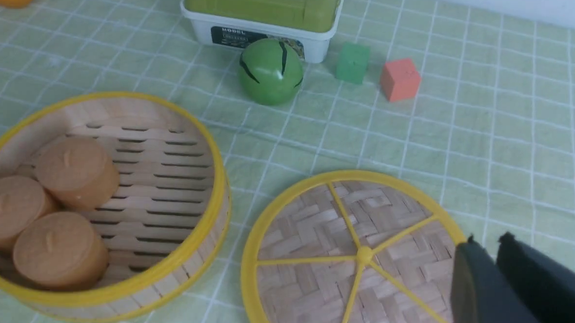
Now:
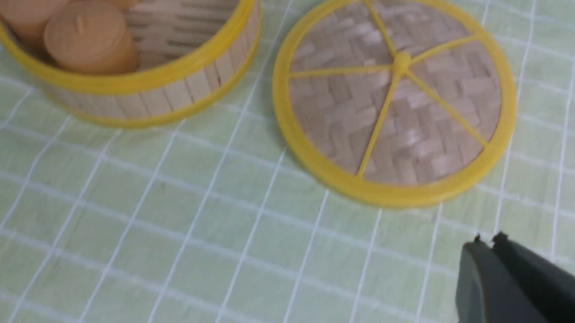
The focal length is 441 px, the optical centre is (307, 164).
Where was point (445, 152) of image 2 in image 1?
out of view
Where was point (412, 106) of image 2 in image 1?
[378, 296]
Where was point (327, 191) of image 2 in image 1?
out of view
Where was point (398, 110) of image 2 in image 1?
[364, 301]
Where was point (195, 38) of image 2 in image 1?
[165, 234]
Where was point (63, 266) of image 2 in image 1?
out of view
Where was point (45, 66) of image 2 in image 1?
[15, 285]
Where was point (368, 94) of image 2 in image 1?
[335, 285]
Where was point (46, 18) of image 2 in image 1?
[18, 231]
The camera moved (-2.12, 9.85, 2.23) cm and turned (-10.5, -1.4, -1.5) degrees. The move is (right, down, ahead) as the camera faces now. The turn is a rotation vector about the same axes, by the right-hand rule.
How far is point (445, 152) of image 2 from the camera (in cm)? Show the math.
In image 1: out of view, so can't triangulate
Depth by eye ~ 38.2 cm
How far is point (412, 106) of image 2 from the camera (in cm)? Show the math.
In image 1: (378, 296)
Lens distortion: small
Corrected for the turn = (378, 296) rotated by (10.5, 1.4, 1.5) degrees = (384, 214)
Shift in y = 214 - 106 = 108 px
Pixels from centre = 214 - 164 = 50 px
Depth = (focal length * move down - pixels from centre * move ahead) / shift = (441 * 9.85 - 50 * 2.23) / 108 = (4343.85 - 111.5) / 108 = 4232.35 / 108 = 39.2 cm
